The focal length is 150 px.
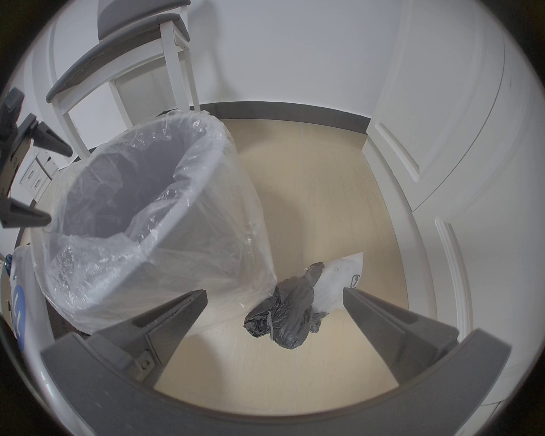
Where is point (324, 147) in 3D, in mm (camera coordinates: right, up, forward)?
(207, 289, 543)

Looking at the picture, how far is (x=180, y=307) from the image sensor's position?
61 mm

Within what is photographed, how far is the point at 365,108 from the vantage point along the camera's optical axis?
54.7 centimetres

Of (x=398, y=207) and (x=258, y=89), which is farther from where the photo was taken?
(x=258, y=89)

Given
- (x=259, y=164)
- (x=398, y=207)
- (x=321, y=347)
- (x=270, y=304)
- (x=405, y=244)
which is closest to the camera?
(x=270, y=304)

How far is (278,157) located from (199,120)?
1.269ft

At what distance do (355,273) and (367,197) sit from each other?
11.67 inches

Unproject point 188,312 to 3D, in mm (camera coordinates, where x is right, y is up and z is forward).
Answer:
(-47, -52, 66)

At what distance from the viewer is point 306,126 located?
2.115 feet

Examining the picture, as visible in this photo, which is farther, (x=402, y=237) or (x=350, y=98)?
(x=350, y=98)

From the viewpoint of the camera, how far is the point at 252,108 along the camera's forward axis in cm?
63.3

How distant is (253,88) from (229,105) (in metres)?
0.15

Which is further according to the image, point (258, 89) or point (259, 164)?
point (258, 89)

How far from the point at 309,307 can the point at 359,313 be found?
0.310ft

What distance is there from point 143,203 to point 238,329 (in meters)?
0.26

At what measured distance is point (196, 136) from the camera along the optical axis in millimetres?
138

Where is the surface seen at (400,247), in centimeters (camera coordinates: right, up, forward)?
(32.7, -7.5, 30.2)

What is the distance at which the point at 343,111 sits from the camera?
1.923ft

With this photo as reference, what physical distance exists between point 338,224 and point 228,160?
1.065 ft

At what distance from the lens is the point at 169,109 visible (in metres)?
0.62

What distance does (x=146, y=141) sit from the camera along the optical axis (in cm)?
14.8

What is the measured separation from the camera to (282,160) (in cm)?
47.6

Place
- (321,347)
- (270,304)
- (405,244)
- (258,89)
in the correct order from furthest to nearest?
(258,89), (405,244), (321,347), (270,304)
